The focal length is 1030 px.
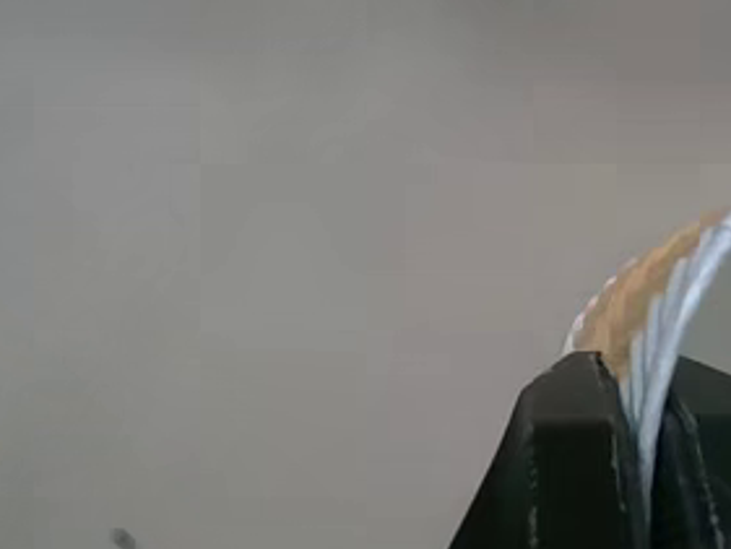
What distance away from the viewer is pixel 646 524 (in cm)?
6.8

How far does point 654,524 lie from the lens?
7.0 centimetres

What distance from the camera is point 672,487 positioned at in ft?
0.23

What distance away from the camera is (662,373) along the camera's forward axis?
0.244 feet

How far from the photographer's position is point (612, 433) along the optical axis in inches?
2.82

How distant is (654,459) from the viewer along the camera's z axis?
0.233 ft

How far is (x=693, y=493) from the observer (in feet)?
0.22

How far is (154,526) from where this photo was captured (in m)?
0.18

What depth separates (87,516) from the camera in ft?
0.60
